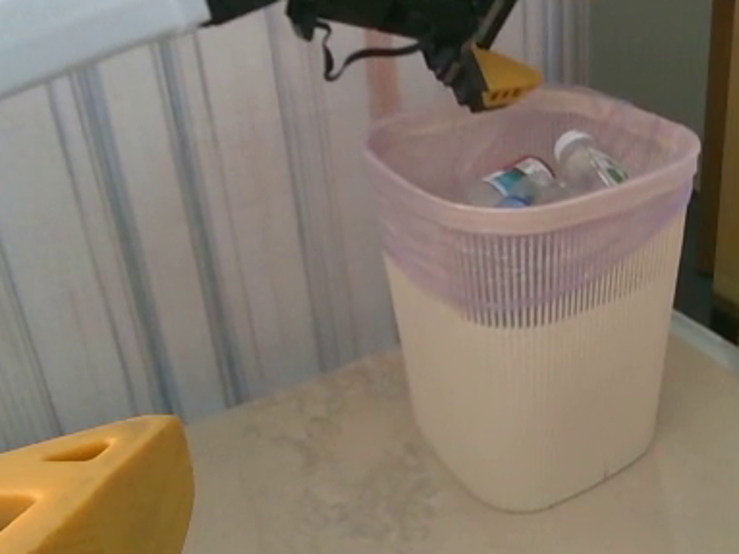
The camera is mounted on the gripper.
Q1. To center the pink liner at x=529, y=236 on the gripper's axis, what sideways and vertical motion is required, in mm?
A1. right by 41 millimetres; down by 199 millimetres

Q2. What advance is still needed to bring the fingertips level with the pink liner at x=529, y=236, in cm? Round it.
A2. roughly 38 centimetres

